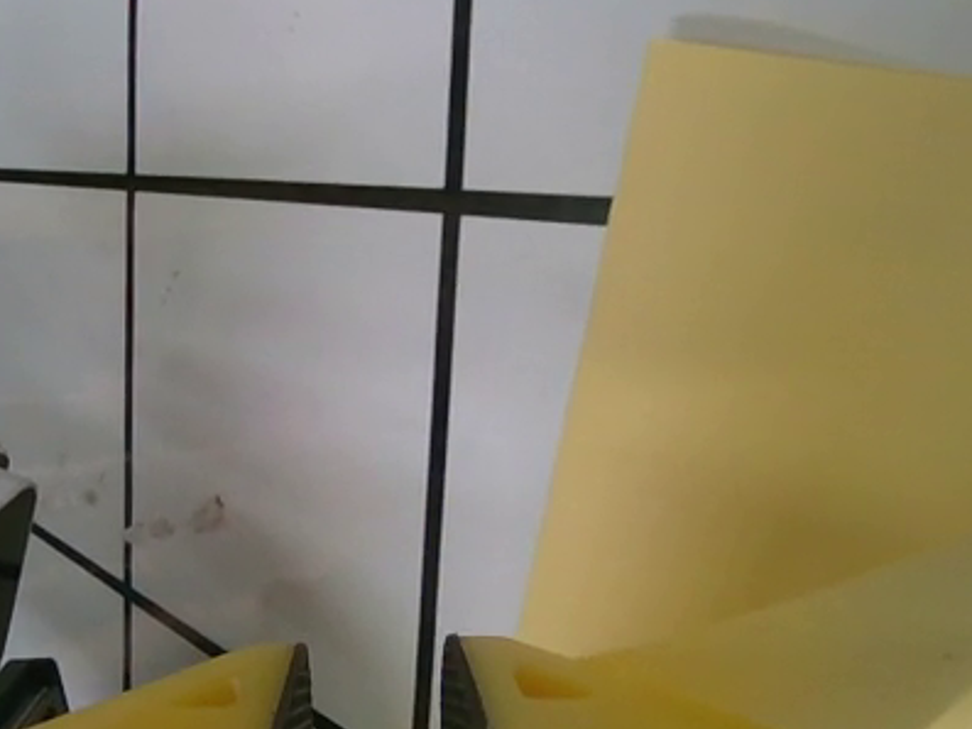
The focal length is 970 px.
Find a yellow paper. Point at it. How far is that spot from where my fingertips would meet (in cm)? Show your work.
Where the fingertips would meet: at (378, 689), depth ≈ 9.3 cm
Yellow paper: at (860, 353), depth ≈ 10.7 cm
Ahead = object depth − fingertip depth = 10.7 − 9.3 = 1.4 cm
Right of the fingertips ≈ 5.4 cm
Down from the fingertips ≈ -3.2 cm
Straight-line distance = √(ahead² + right² + down²) = √(1.4² + 5.4² + (-3.2)²) = 6.4 cm
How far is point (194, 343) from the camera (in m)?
0.209
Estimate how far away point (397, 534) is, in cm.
16.6
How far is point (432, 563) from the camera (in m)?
0.160
